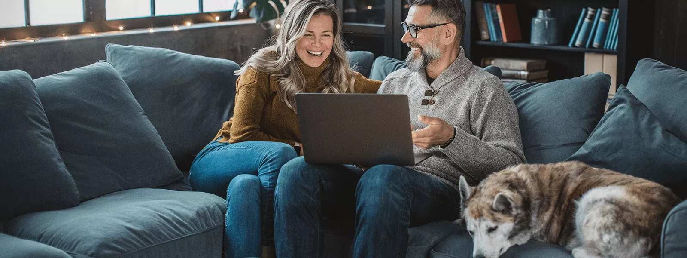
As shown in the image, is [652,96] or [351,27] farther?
[351,27]

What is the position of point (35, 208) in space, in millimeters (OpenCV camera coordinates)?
(-1005, 258, 2207)

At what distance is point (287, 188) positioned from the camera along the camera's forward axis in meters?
2.04

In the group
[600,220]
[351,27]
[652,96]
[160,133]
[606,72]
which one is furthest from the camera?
[351,27]

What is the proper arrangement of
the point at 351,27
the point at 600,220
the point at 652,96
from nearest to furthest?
the point at 600,220 → the point at 652,96 → the point at 351,27

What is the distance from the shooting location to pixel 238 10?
4.49 m

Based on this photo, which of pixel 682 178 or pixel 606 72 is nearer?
pixel 682 178

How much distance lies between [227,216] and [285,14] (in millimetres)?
884

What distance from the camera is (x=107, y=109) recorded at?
251cm

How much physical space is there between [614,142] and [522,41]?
2.01 meters

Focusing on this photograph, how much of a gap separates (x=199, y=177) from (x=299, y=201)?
65cm

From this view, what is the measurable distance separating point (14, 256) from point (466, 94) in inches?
56.6

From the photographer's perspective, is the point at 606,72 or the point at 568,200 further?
the point at 606,72

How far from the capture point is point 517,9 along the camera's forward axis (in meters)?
4.14

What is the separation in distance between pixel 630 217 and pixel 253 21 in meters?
3.23

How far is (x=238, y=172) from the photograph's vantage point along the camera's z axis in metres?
2.40

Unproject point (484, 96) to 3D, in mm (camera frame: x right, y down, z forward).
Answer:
(465, -108, 2229)

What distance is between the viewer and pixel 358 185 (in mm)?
2045

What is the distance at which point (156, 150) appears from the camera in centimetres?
258

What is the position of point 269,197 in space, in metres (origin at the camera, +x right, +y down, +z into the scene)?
(-0.25, 0.23, 2.29)

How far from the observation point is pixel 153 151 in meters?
2.57

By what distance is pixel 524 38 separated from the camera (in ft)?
13.5

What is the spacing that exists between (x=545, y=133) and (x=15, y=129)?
5.82 ft
